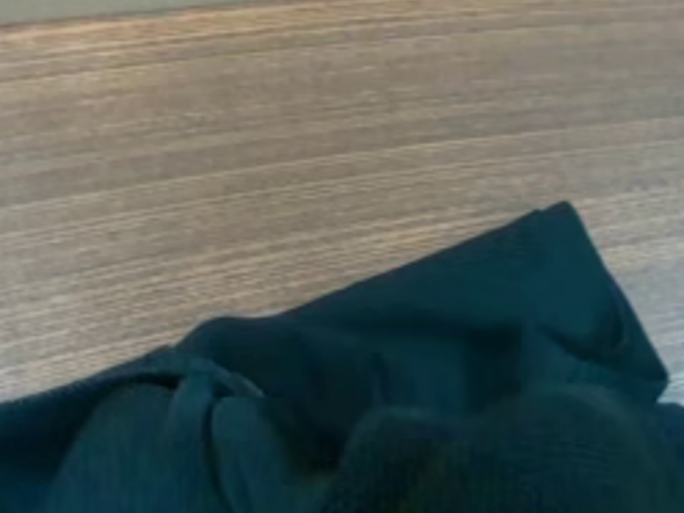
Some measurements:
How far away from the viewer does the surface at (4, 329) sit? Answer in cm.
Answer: Approx. 36.4 cm.
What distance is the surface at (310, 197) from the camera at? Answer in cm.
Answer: Approx. 41.2 cm.
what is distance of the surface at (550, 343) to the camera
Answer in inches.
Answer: Approx. 15.5 in.
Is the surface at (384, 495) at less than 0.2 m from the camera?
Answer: Yep.
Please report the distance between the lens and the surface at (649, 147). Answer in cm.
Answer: Approx. 45.4 cm.
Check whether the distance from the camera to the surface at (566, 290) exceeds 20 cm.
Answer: Yep.
